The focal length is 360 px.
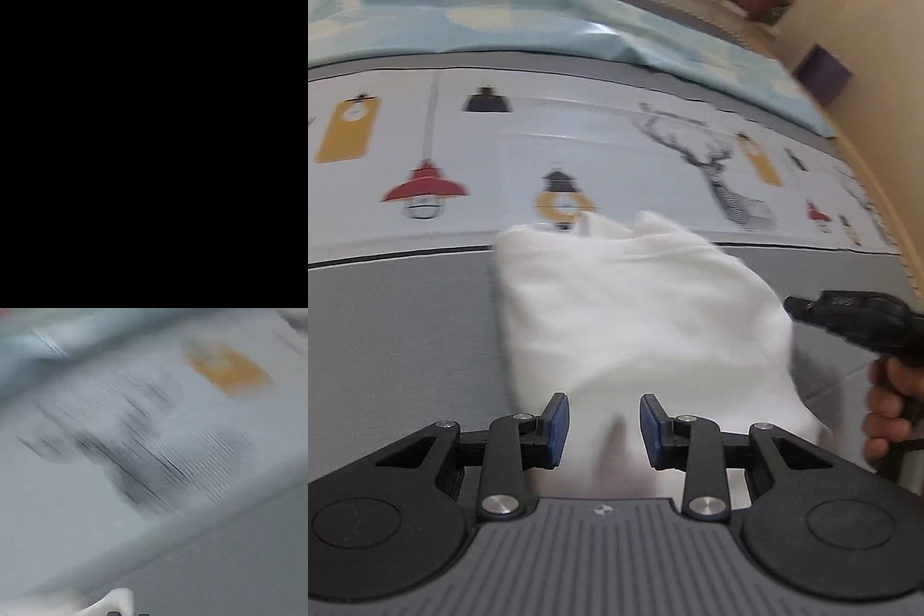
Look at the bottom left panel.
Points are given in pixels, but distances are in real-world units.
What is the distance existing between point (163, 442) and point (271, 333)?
0.844 ft

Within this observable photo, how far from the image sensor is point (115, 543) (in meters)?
0.28

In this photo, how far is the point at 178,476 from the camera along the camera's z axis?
1.022 ft

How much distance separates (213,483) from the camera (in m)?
0.30

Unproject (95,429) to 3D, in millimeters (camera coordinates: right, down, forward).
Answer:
(-64, -36, 400)

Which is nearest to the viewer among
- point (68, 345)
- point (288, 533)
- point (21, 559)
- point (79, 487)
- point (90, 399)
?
point (288, 533)

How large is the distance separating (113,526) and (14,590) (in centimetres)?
9.8

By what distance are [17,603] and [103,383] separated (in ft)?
1.02

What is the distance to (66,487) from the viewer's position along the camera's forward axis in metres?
0.34

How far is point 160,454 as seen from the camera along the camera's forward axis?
339 mm

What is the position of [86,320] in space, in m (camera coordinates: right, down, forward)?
(-0.121, -0.276, 0.656)

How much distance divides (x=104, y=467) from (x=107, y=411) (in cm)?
10.0

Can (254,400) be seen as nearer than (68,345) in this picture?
Yes

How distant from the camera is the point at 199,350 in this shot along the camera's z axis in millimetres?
478

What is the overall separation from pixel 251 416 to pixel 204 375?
0.10 m

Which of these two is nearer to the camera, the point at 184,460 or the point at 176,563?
the point at 176,563

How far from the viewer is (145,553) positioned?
261 millimetres

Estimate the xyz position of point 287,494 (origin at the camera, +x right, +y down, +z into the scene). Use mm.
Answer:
(103, 21, 269)

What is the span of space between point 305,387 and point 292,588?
232 millimetres

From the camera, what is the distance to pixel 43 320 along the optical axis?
668 mm

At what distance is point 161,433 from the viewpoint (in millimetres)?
363

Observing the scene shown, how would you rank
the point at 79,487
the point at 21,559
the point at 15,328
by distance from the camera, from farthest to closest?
the point at 15,328, the point at 79,487, the point at 21,559

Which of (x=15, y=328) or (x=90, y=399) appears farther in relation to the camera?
(x=15, y=328)
